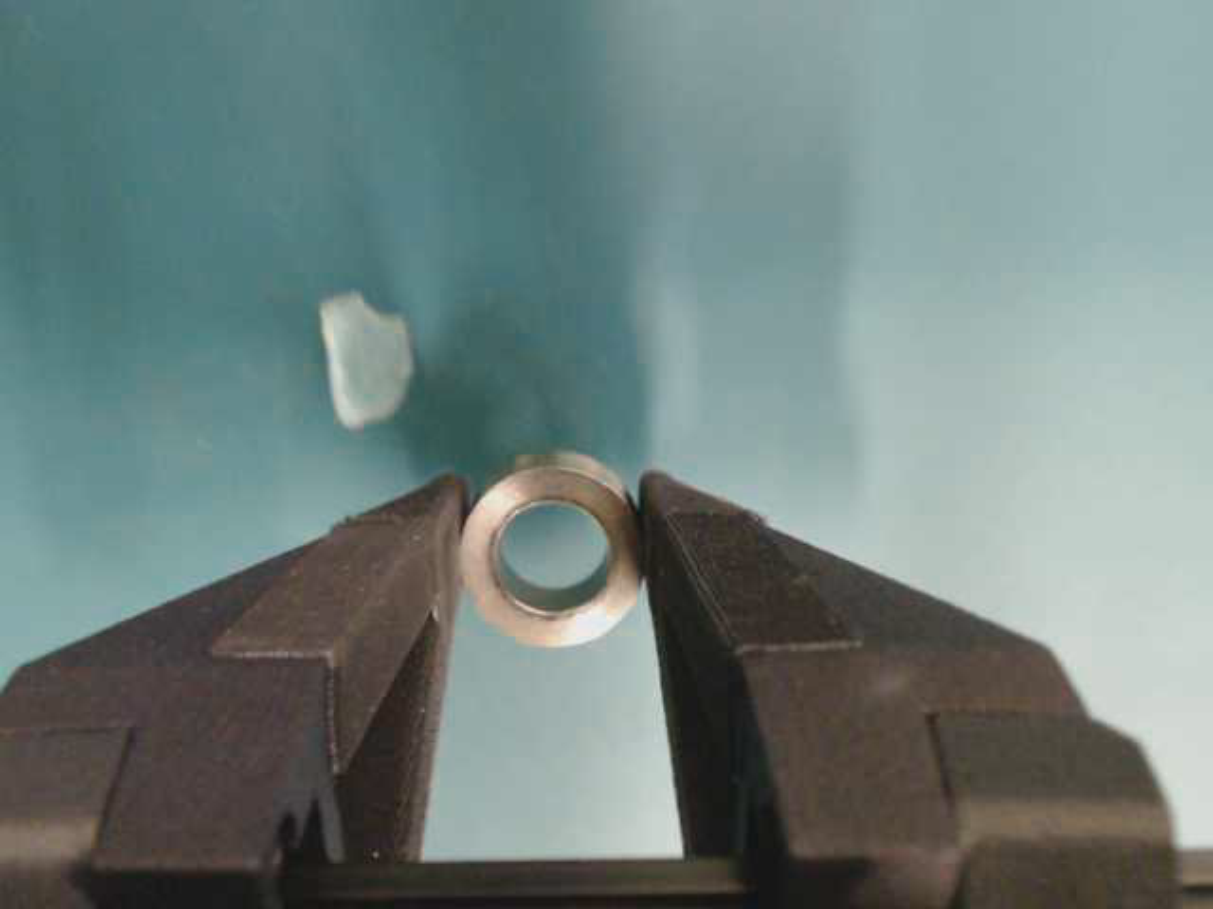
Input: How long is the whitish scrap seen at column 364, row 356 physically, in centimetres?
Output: 1.9 cm.
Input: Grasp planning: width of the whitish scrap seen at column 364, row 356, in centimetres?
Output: 1.2 cm.
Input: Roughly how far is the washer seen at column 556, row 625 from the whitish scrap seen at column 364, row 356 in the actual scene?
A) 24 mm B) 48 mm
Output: B
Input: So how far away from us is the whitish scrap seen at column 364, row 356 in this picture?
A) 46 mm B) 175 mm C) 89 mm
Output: B
